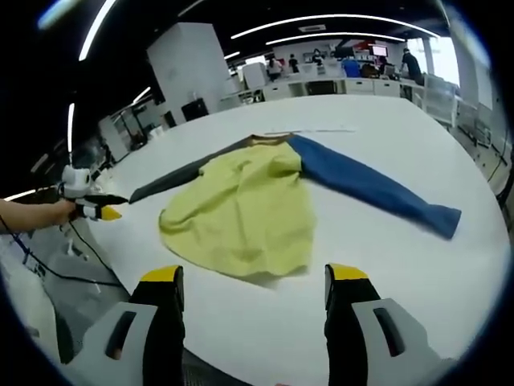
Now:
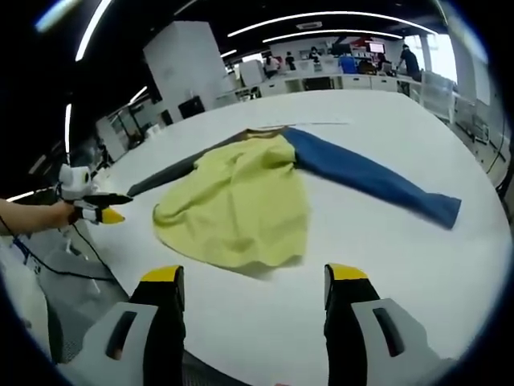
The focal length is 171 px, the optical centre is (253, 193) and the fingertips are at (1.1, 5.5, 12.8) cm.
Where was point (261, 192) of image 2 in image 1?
[267, 201]
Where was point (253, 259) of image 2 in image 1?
[261, 269]
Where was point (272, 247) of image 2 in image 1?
[278, 256]
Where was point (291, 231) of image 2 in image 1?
[296, 240]
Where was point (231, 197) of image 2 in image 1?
[238, 206]
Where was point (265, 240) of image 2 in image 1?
[271, 247]
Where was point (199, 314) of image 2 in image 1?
[202, 318]
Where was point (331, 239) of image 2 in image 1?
[335, 249]
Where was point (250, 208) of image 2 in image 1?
[257, 218]
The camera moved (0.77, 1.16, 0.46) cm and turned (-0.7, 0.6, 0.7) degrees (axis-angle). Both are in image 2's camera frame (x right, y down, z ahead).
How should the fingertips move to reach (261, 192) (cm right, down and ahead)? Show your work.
In image 1: (267, 201)
Lens distortion: small
Corrected for the turn = (267, 201) rotated by (0.7, -0.6, -0.7) degrees = (265, 199)
Shift in y = 199 - 192 = 7 px, too small to triangulate
Depth: about 27.8 cm
Right of the camera = (x - centre x) * depth / focal length = (261 - 253) * 27.8 / 171 = 1.3 cm
Down from the camera = (y - centre y) * depth / focal length = (192 - 193) * 27.8 / 171 = -0.2 cm
From the fingertips = (right, down, depth) - fingertips = (1.3, -0.2, 27.8) - (1.1, 5.5, 12.8) = (0.2, -5.7, 15.0) cm
Would the fingertips close on that exact spot? no
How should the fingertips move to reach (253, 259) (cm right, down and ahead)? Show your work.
In image 1: (261, 269)
Lens distortion: small
Corrected for the turn = (261, 269) rotated by (0.7, -0.6, -0.7) degrees = (260, 266)
Shift in x = 260 - 253 = 7 px, too small to triangulate
Depth: about 18.2 cm
Right of the camera: about -0.1 cm
Down from the camera: about 7.4 cm
From the fingertips = (right, down, depth) - fingertips = (-0.1, 7.4, 18.2) - (1.1, 5.5, 12.8) = (-1.2, 1.9, 5.4) cm
Would the fingertips close on that exact spot? no
